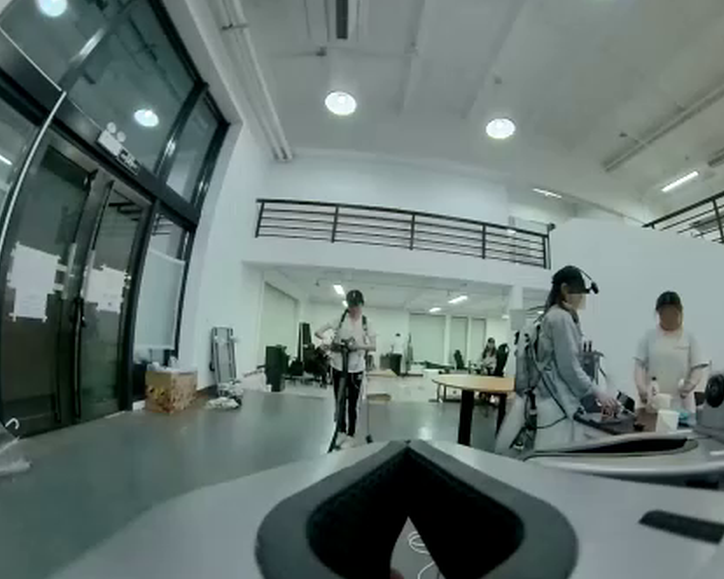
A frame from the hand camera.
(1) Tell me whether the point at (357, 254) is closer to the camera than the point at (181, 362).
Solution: no
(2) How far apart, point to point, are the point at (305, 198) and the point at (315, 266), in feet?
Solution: 5.2 ft
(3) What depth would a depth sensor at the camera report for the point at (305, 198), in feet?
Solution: 18.3 ft
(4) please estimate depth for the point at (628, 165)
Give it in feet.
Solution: 15.0 ft
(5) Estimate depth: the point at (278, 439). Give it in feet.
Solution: 8.4 ft
